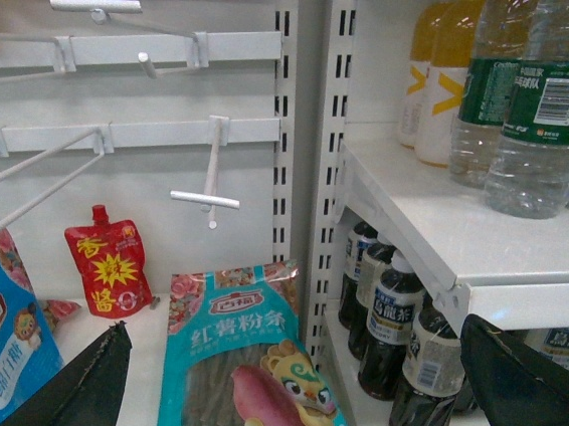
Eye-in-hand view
> If a flashlight at the red pouch were aimed straight at the teal noodle packet at (257, 393), which way across the photo would its beam point, right or left?
Right
> With x growing to the right, is centre_x minus the red pouch's x less than zero?
No
